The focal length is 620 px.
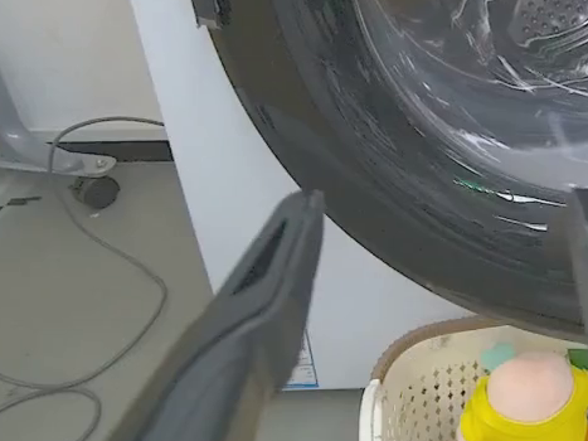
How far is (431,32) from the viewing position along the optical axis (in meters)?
0.460

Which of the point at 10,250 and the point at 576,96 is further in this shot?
the point at 10,250

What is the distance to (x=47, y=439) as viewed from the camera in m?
0.766

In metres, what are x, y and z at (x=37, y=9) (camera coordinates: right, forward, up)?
(-0.406, 1.100, 0.342)

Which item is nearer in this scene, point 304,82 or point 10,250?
point 304,82

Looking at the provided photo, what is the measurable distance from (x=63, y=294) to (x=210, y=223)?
1.532 ft

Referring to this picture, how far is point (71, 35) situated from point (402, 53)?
31.78 inches

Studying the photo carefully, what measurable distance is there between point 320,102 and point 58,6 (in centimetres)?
80.5

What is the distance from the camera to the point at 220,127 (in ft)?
1.680

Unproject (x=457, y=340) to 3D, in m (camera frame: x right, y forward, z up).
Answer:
(0.148, 0.563, -0.113)

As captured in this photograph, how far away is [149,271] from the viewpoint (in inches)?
38.17

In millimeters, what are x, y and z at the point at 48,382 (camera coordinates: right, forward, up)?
(-280, 834, -189)

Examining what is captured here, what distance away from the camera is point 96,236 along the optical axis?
106.3 cm

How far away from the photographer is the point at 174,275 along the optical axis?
3.125 feet

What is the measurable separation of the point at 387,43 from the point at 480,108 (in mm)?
91

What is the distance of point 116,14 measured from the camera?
3.518ft

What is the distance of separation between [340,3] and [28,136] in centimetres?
89.5

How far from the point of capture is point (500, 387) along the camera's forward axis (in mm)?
508

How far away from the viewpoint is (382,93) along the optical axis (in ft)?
1.504
